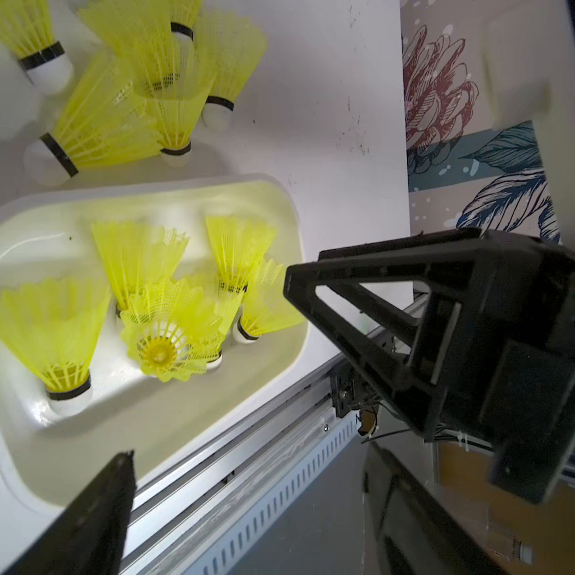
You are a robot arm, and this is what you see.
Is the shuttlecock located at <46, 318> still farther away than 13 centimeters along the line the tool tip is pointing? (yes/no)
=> no
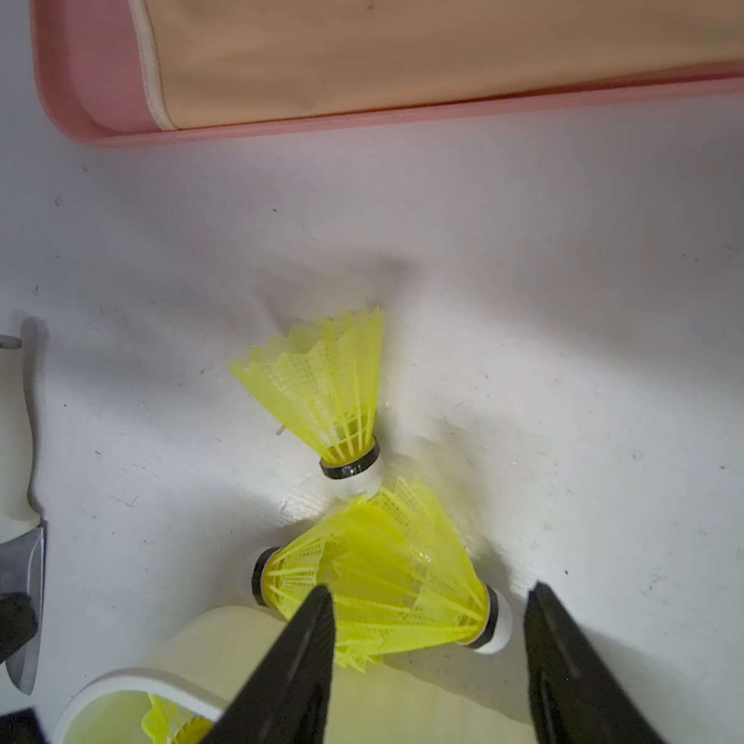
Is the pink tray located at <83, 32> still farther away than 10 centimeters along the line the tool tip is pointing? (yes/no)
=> yes
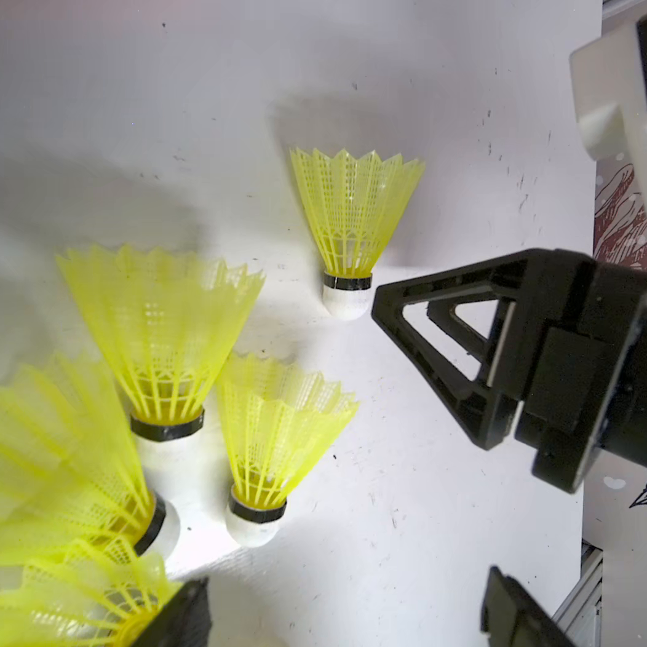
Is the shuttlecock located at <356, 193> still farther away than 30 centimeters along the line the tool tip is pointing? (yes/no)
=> no
